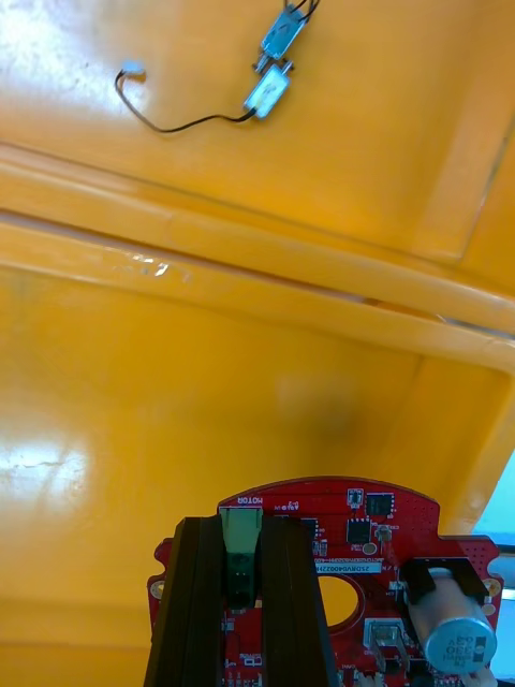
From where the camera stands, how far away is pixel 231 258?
15.3 cm

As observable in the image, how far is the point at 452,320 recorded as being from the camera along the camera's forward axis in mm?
174

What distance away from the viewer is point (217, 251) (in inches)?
5.95

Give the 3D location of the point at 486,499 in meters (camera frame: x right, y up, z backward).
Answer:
(0.116, -0.081, -0.203)

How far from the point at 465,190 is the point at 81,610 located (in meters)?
0.350

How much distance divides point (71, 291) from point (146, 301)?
0.123ft

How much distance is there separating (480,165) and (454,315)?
0.328 feet

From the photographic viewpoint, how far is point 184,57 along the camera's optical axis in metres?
0.186

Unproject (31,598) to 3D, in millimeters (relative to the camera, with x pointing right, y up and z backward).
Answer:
(-140, -172, -270)

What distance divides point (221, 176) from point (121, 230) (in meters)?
0.078

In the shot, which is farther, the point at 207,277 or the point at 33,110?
the point at 33,110

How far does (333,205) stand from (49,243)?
5.39 inches

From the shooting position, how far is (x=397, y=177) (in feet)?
0.705

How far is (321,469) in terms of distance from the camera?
0.267 m

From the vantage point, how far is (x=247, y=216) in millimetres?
208

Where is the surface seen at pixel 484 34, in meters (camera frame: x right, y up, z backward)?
(0.113, 0.142, -0.198)

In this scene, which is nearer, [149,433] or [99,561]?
[149,433]

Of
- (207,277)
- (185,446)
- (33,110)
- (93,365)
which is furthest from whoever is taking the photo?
(185,446)

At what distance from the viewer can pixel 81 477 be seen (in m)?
0.247

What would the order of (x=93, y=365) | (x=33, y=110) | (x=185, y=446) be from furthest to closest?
(x=185, y=446) → (x=93, y=365) → (x=33, y=110)

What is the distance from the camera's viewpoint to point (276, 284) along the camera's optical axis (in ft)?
0.517

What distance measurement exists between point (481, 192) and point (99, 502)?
280 mm
